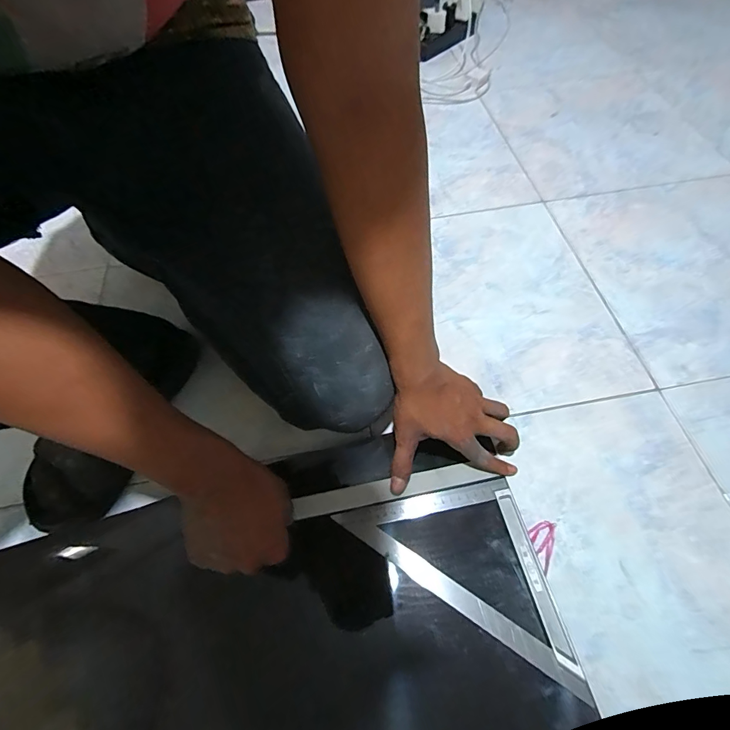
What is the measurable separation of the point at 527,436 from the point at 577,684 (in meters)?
0.252

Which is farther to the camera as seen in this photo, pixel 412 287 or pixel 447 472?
pixel 447 472

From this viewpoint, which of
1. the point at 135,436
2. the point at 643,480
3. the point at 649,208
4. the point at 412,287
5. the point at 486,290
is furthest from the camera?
the point at 649,208

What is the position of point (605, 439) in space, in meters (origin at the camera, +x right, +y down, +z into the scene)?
(0.306, 0.095, 0.501)

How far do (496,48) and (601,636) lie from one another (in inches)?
53.85

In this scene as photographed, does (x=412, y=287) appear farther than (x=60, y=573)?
No

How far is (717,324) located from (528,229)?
0.318m

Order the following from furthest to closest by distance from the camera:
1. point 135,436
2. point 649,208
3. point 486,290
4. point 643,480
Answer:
point 649,208, point 486,290, point 643,480, point 135,436

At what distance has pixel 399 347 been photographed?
0.382m

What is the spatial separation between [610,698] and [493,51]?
1407 mm

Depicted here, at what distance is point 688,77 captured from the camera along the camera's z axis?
0.970m

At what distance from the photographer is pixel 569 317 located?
1.978 ft

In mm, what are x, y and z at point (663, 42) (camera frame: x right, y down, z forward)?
(829, -895, 1092)

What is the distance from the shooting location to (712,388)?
21.30 inches

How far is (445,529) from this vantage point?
0.453 m

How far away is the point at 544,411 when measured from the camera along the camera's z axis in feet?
1.728

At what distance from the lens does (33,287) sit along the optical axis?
10.55 inches

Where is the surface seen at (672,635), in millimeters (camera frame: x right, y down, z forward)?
(312, 275, 399)

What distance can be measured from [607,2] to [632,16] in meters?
0.107

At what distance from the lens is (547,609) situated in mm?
401

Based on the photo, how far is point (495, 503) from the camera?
1.509ft

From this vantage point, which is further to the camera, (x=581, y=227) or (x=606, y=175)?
(x=606, y=175)

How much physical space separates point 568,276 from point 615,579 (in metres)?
0.439
